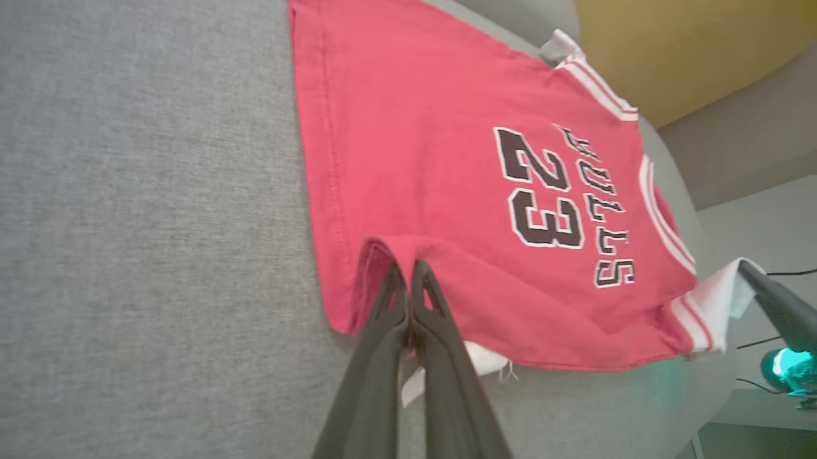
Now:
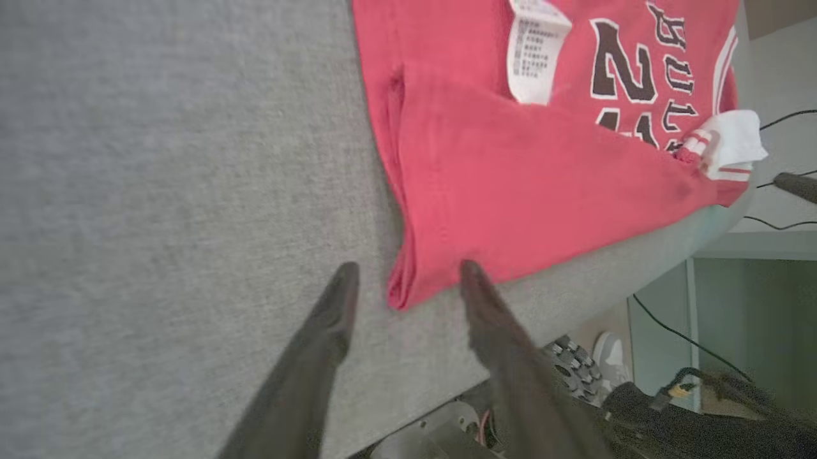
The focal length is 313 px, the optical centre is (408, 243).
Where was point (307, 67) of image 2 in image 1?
[274, 400]
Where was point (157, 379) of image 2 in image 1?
out of view
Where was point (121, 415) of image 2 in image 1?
out of view
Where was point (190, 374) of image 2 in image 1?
out of view
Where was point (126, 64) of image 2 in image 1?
[111, 432]
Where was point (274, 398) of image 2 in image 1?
on the gripper
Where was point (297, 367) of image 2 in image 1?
on the gripper
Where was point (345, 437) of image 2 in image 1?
out of view
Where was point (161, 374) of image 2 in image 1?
out of view
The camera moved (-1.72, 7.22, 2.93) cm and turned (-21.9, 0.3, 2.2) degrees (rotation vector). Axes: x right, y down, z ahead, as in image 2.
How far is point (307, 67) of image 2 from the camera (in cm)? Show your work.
In image 1: (274, 400)
Lens distortion: small
Without the rotation = (274, 400) rotated by (21.9, -0.3, -2.2) degrees = (290, 273)
Shift in y = 273 - 67 = 206 px
Pixels from centre = 273 - 243 = 30 px
Depth = (focal length * move down - pixels from centre * move ahead) / shift = (313 * 7.22 - 30 * 2.93) / 206 = (2259.86 - 87.9) / 206 = 2171.96 / 206 = 10.5 cm
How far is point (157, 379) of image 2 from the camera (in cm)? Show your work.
In image 1: out of view, so can't triangulate
Depth by eye: about 9.2 cm
